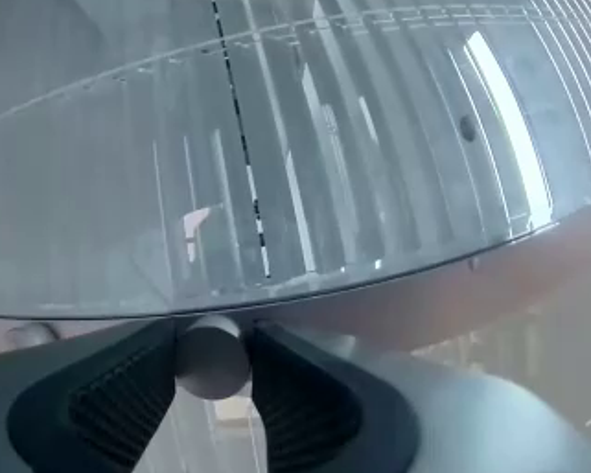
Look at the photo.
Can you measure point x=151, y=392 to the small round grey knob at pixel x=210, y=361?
I get 2.5cm.
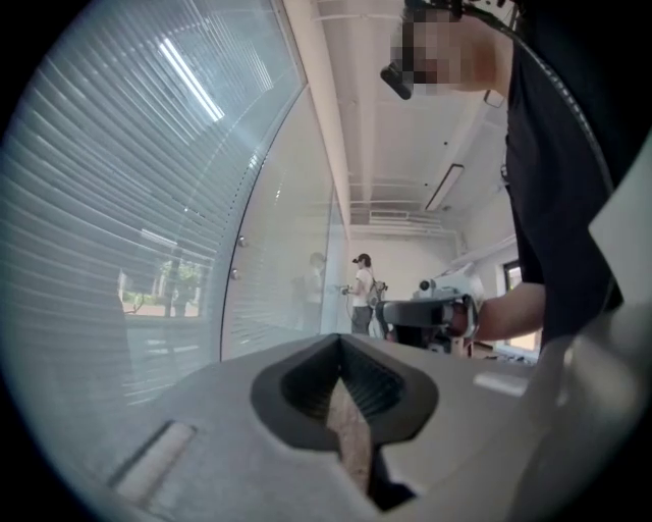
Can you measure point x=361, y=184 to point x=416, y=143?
I get 137.8cm.
